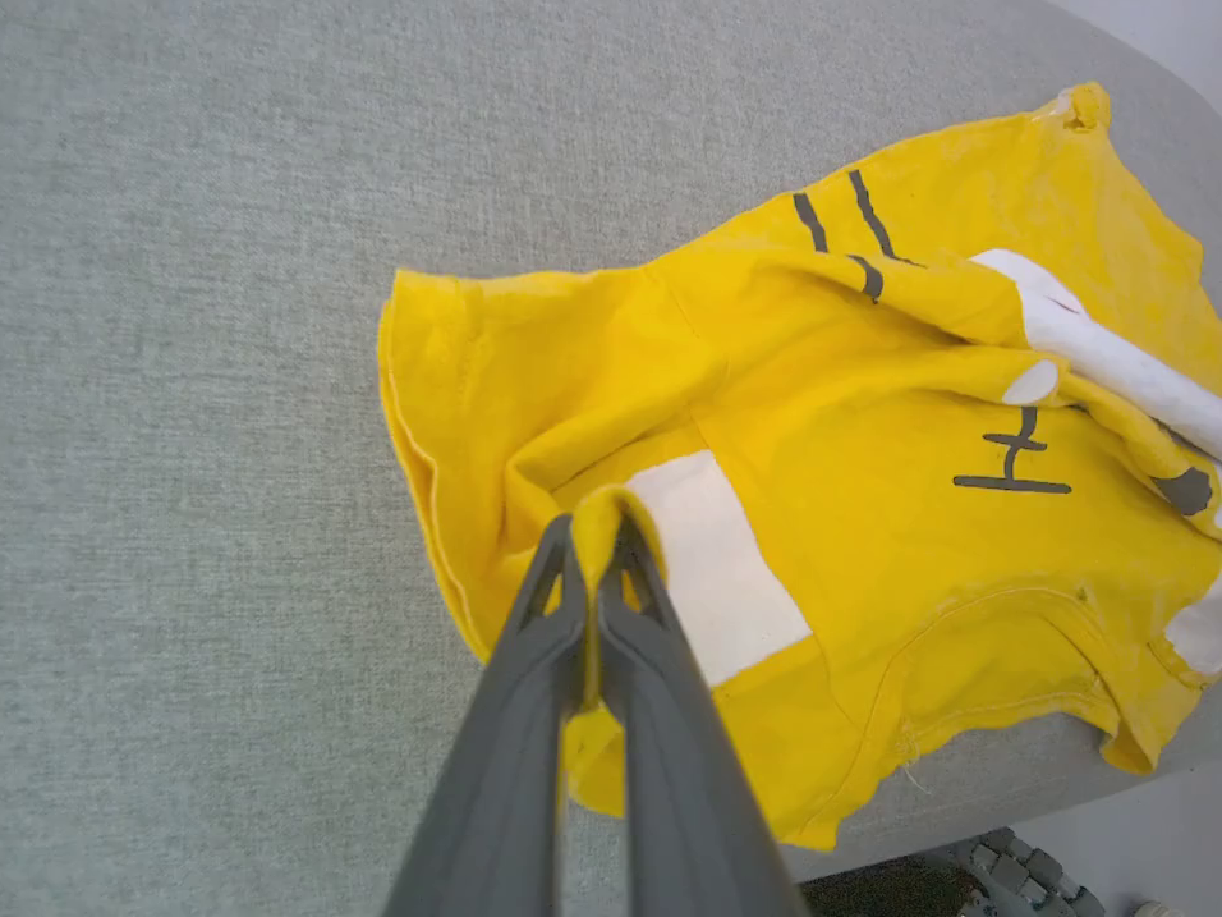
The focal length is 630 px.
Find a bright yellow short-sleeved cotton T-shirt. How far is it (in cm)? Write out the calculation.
Pixel: (887, 420)
Endpoints: (812, 185), (963, 732)
Size in pixels = √((963 - 812)² + (732 - 185)²) = 567 px
True size ≈ 19.6 cm
Depth = focal length × true size / size in pixels = 630 × 19.6 / 567 = 21.8 cm
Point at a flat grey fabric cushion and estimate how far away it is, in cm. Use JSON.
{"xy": [122, 381], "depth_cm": 13.6}
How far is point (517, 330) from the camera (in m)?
0.15
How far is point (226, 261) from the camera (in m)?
0.15
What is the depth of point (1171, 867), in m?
0.67
